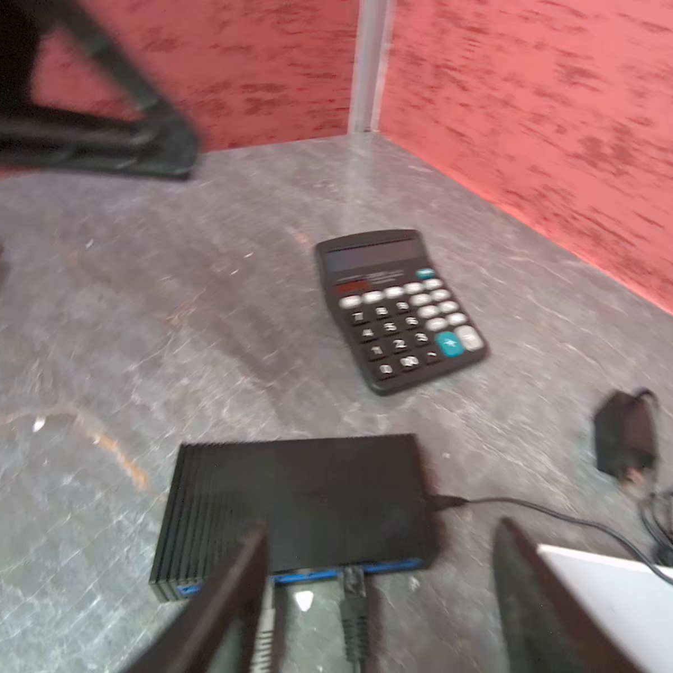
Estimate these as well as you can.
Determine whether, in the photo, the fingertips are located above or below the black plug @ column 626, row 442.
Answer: below
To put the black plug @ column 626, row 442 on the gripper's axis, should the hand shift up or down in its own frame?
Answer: down
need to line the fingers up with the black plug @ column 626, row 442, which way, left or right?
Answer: right
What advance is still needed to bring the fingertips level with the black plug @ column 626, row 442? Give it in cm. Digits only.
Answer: 13.2
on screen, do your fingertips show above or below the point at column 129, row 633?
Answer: above
